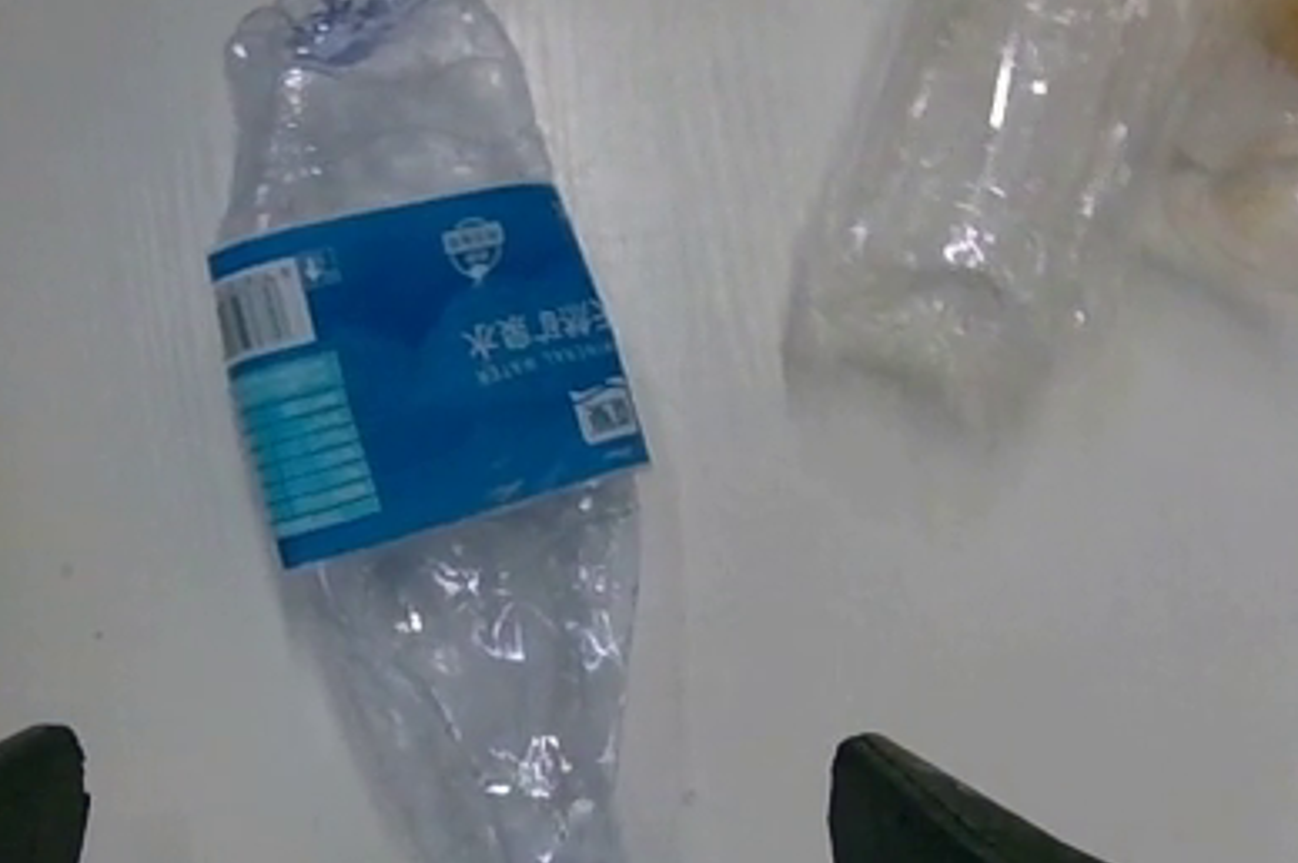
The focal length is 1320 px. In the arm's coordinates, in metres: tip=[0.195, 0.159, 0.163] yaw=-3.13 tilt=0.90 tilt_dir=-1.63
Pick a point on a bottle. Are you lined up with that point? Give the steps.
Bottle: pixel (423, 359)
Where the gripper would land if lowered straight down: (425, 694)
Error right in the picture ≈ -0.001 m
Error up in the picture ≈ 0.069 m
Picture right, in the arm's axes = (cos(yaw), sin(yaw)) = (cos(-3.13), sin(-3.13)) = (-1.000, -0.012)
Picture up, in the arm's axes = (-sin(yaw), cos(yaw)) = (0.012, -1.000)
Move = error right × picture right + error up × picture up = -0.001 × (-1.000, -0.012) + 0.069 × (0.012, -1.000) = (0.002, -0.069) m
Goal = tip + move = (0.195, 0.159) + (0.002, -0.069) = (0.197, 0.090) m
Length of the move = √(0.002² + (-0.069)²) = 0.069 m
Lined up (within 0.02 m)? 0.069 ≥ 0.02, so no
